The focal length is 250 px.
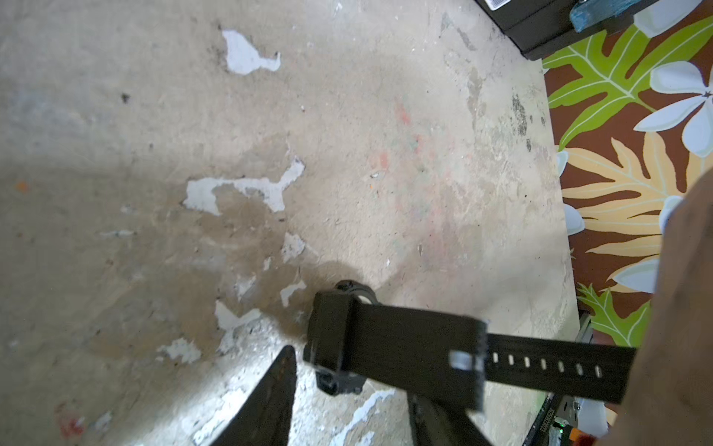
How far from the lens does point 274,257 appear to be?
134 millimetres

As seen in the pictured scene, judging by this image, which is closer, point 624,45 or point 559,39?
point 559,39

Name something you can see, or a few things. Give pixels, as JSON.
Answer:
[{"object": "black watch", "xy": [386, 347]}]

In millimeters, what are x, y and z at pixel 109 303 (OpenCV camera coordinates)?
(-92, 30, 94)

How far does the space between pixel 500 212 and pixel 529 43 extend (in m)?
0.257

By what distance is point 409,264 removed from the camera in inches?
7.75

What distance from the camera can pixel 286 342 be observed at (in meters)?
0.134

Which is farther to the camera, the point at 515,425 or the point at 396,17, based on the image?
the point at 515,425

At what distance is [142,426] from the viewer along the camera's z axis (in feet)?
0.319

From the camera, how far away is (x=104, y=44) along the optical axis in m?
0.099

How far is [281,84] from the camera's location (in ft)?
0.470

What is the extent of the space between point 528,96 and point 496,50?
0.113 m

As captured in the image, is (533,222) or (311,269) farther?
(533,222)

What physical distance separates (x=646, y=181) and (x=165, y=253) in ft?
2.217

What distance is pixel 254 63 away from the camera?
0.135m

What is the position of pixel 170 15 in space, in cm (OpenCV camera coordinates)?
(-8.3, -8.7, 11.3)

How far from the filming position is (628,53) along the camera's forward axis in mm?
429

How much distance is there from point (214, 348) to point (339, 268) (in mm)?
75
